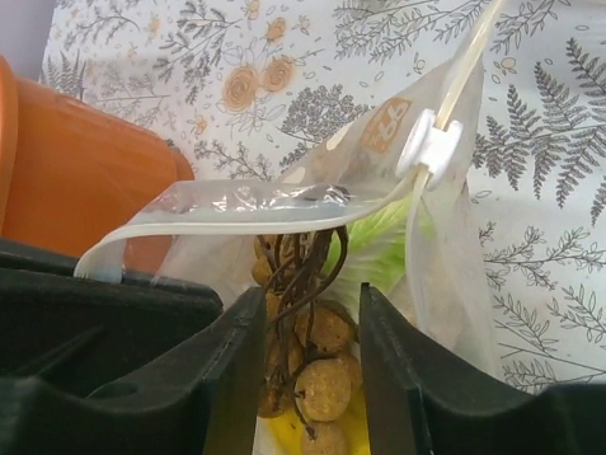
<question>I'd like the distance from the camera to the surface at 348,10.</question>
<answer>14.3 inches</answer>
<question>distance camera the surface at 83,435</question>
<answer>1.7 inches</answer>
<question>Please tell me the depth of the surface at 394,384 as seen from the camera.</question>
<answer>3.5 inches</answer>
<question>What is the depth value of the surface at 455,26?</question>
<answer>12.2 inches</answer>
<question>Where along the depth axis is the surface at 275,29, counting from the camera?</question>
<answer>16.0 inches</answer>
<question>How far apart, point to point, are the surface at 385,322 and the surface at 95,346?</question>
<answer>3.1 inches</answer>
